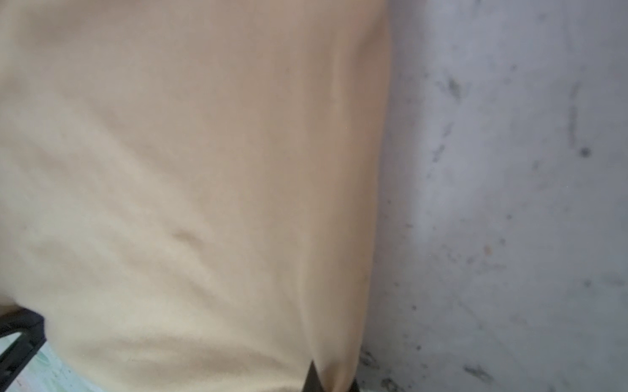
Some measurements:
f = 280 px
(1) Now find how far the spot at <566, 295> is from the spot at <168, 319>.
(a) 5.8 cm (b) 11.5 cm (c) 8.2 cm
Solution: b
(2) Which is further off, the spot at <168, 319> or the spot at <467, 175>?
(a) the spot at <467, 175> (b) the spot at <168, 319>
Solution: b
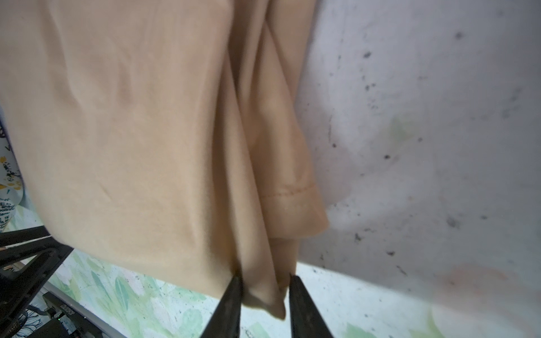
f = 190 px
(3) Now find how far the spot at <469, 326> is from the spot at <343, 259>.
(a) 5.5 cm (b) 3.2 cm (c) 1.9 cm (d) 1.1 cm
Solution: a
